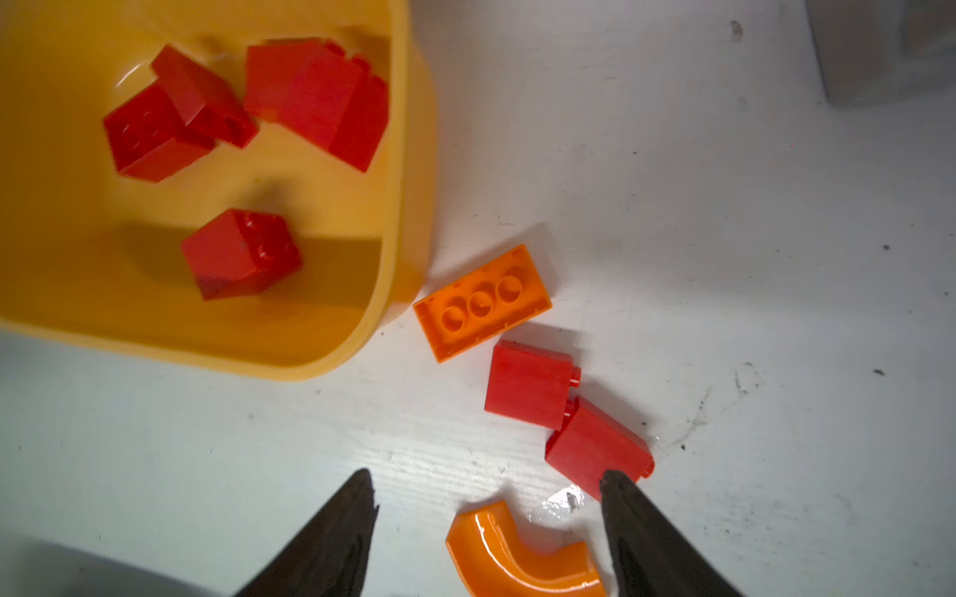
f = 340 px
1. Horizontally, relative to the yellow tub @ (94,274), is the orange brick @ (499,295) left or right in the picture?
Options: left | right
right
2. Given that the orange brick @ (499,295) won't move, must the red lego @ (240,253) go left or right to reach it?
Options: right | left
right
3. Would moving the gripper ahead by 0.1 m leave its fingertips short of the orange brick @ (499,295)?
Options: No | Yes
No
